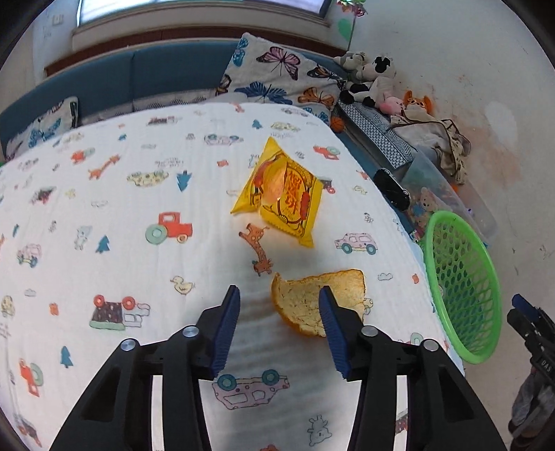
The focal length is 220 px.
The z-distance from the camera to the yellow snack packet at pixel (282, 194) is 18 cm.
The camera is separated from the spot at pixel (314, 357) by 14 cm.
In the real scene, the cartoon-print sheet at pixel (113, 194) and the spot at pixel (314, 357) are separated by 25 cm, point to point.
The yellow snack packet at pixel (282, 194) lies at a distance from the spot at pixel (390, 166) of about 86 cm.
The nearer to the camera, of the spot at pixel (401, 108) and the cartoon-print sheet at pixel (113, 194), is the cartoon-print sheet at pixel (113, 194).
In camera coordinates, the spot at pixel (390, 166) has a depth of 84 cm.
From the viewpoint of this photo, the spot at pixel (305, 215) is 20 cm away.
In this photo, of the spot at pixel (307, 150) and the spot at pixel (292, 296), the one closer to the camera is the spot at pixel (292, 296).
